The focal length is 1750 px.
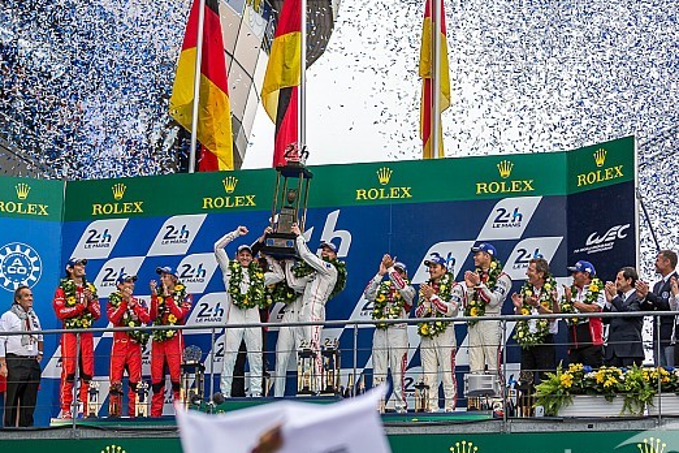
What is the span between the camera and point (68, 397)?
67.2 ft

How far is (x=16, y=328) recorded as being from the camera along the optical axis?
65.6 ft

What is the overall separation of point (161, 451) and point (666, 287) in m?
5.60

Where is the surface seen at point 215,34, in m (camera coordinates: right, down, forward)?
(-1.95, -3.01, 27.28)

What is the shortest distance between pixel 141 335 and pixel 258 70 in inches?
1090

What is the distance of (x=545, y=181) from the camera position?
70.5 feet

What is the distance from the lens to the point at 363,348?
20.5 metres

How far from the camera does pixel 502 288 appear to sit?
18.9m

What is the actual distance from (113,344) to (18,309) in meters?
1.22

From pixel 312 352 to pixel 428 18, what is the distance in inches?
332

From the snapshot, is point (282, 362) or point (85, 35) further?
point (85, 35)

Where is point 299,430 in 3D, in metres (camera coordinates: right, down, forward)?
(-0.14, 0.74, 6.39)

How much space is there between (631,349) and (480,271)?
79.0 inches

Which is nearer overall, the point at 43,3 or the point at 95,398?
the point at 95,398

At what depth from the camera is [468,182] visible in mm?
21835

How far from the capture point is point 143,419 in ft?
64.1

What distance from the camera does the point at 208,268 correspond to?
22.5 meters

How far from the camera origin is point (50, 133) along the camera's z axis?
35.3 meters

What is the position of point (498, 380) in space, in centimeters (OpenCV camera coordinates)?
(171, 165, 1886)

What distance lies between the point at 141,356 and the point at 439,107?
24.5ft

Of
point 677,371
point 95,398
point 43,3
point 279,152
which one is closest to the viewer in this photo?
point 677,371

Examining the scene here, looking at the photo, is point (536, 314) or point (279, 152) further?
point (279, 152)

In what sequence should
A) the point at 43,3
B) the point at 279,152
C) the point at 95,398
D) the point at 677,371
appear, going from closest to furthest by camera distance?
the point at 677,371
the point at 95,398
the point at 279,152
the point at 43,3
